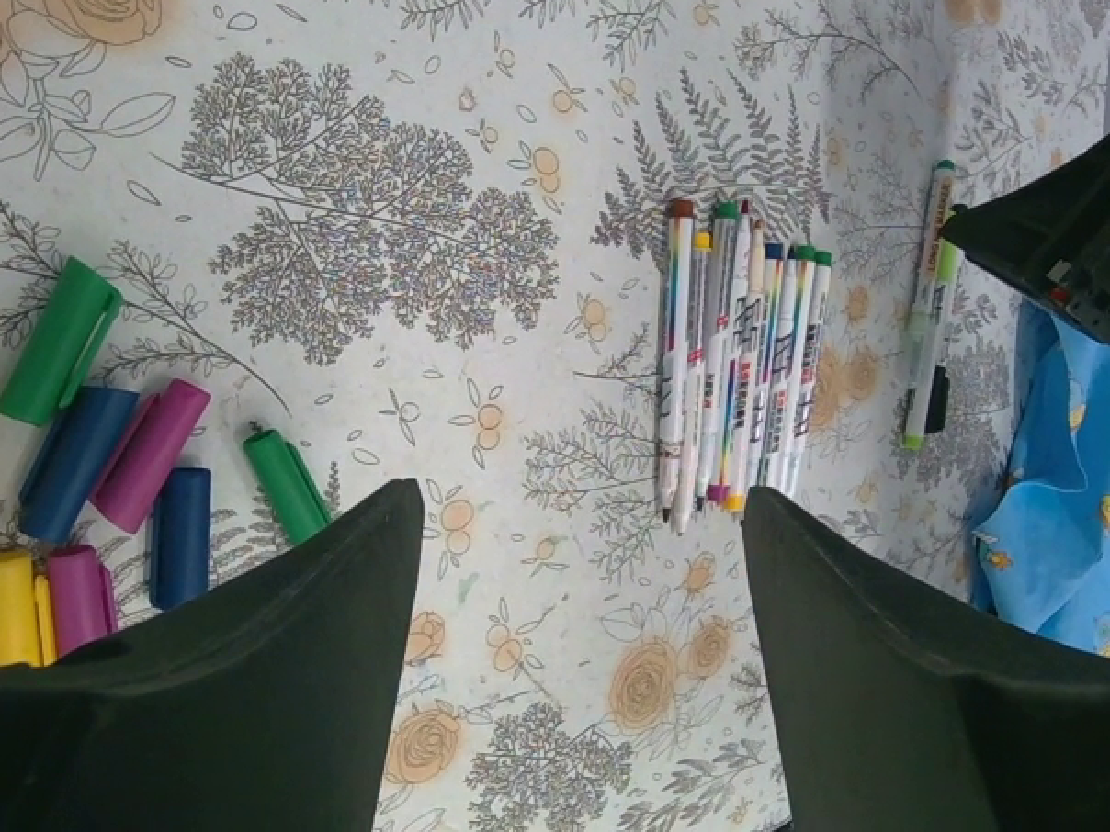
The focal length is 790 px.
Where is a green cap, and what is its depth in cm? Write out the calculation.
Location: (83, 307)
Edge pixels: (25, 421), (97, 276)
Span in the image = √((97 - 25)² + (421 - 276)²) = 162 px
Real span ≈ 3.9 cm
Depth = focal length · real span / span in the image = 790 · 3.9 / 162 = 19.0 cm
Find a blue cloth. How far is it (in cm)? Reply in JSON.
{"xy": [1057, 542], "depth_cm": 52.5}
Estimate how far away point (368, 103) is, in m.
0.246
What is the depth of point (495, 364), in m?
0.284
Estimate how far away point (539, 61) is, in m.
0.284
